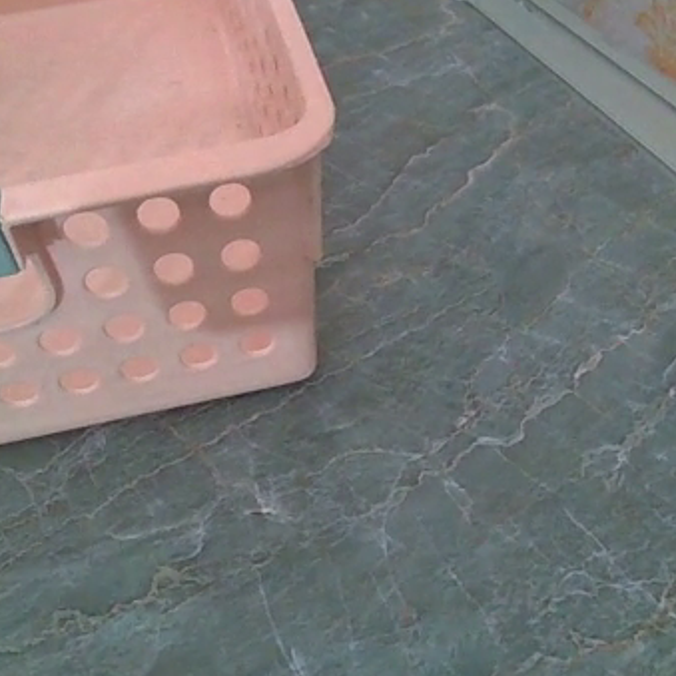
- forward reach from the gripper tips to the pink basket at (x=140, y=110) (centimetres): 24
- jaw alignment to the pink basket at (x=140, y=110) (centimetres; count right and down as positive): (-8, -1)
